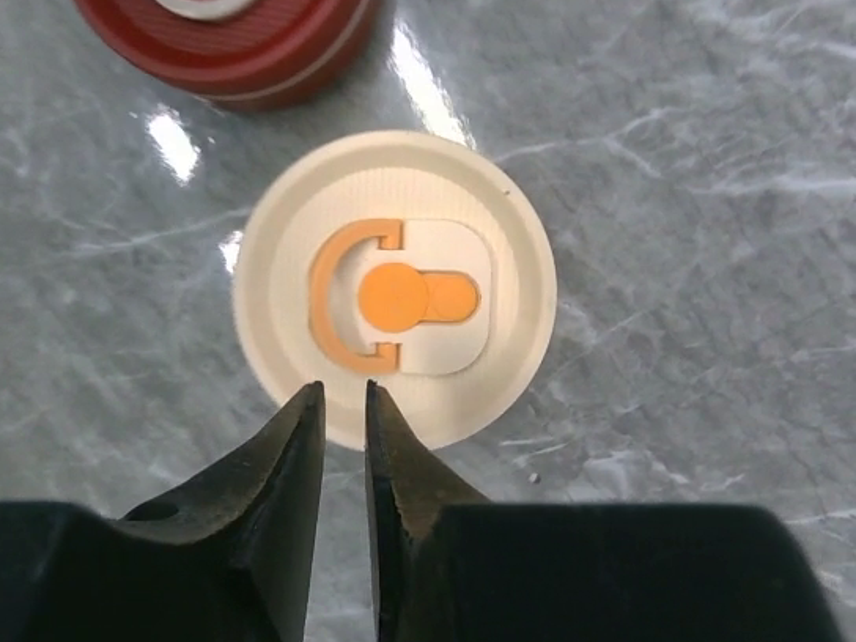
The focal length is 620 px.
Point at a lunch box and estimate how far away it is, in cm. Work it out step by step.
Position in the image: (392, 302)
Opposite edges: (233, 295), (555, 283)
Apparent size = sqrt((555 - 233)^2 + (295 - 283)^2) = 322 px
Actual size: about 11.4 cm
Distance from the camera = focal length * actual size / apparent size = 620 * 11.4 / 322 = 22.0 cm
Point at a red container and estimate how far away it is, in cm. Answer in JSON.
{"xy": [227, 3], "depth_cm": 21.5}
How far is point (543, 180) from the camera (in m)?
0.273
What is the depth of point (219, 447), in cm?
30.7
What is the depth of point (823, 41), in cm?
25.3
